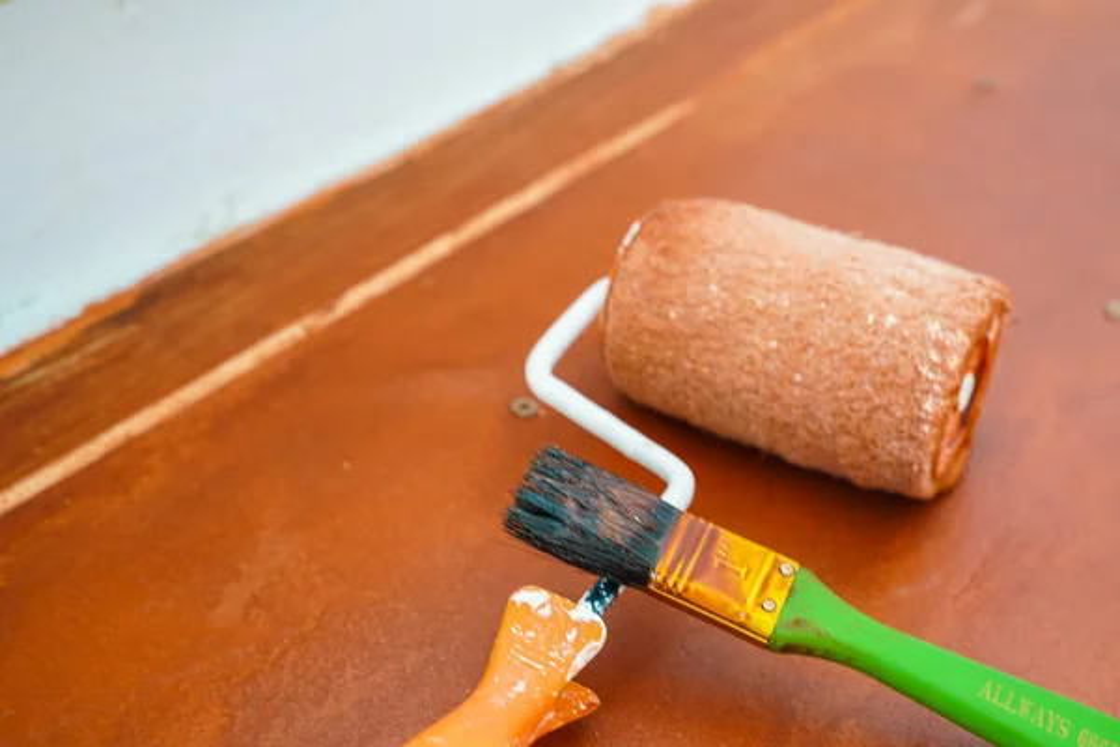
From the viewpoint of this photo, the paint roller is 17.7 in away.
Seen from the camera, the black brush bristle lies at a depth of 15.7 in.
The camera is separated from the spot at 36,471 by 18.8 in.
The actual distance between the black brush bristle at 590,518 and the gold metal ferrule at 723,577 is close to 1.4 in.
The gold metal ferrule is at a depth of 15.4 in.
